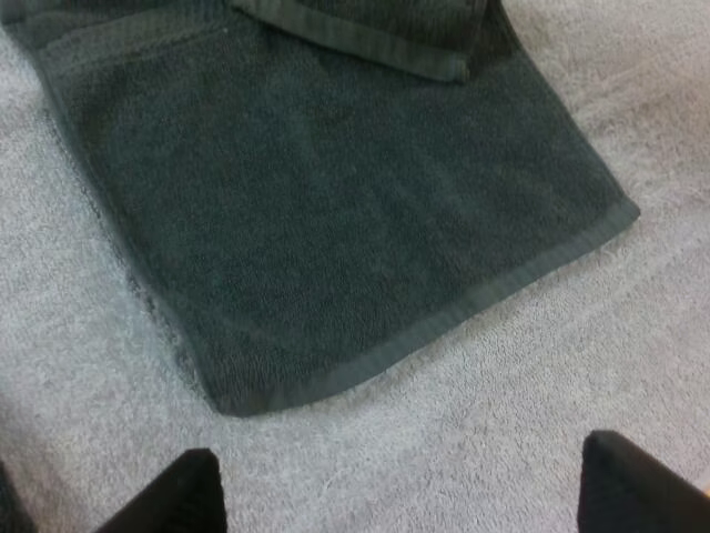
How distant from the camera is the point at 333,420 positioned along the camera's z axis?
0.285 metres

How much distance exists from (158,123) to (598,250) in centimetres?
22.2

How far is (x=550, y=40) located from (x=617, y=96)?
4.8 centimetres

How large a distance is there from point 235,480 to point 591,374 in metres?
0.176

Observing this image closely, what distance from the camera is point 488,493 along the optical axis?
0.973ft

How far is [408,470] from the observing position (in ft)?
0.950

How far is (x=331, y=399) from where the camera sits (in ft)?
0.939

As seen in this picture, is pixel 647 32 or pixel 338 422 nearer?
pixel 338 422

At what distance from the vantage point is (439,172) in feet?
1.071

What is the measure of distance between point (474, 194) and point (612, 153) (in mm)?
93

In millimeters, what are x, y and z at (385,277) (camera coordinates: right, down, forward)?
(8, -1, 307)

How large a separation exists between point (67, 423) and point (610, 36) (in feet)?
1.111

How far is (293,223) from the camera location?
0.306 meters

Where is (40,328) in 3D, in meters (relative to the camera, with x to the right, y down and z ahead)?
(-0.127, 0.019, 0.265)

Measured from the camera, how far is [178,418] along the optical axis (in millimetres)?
270

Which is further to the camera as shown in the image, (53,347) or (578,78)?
(578,78)

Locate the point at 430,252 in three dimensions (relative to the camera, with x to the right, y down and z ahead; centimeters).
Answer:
(2.9, -1.2, 31.3)

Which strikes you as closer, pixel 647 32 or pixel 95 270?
pixel 95 270

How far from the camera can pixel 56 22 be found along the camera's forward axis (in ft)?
0.965

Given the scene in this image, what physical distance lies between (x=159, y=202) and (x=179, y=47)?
0.237 feet

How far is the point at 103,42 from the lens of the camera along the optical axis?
298 millimetres
